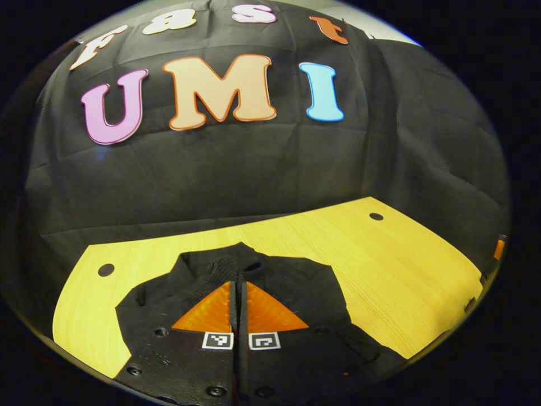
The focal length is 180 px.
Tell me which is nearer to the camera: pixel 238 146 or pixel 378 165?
pixel 238 146

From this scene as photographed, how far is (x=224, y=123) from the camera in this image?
0.471 meters

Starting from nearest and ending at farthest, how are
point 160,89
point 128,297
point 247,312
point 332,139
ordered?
point 247,312, point 128,297, point 160,89, point 332,139

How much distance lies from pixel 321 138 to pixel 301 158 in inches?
4.43

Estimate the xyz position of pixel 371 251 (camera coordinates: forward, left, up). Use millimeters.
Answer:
(358, -243, -126)

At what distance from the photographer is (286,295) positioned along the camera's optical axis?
0.821ft

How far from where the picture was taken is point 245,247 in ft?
1.249

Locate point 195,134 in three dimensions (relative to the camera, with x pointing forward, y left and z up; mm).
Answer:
(464, 215, 236)

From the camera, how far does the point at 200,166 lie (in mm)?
509

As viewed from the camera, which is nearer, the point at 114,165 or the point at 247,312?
the point at 247,312

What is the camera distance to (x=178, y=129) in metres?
0.442

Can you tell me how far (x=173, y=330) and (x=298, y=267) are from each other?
11.62 inches

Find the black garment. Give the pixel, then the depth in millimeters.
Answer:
(298, 282), 280 millimeters

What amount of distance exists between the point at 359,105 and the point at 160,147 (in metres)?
0.722

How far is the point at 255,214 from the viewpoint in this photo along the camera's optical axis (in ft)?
2.088

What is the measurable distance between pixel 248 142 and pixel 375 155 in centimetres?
50.2

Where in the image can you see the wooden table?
(388, 265)

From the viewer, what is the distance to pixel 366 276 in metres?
0.293

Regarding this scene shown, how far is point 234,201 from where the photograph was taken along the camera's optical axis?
0.591 metres
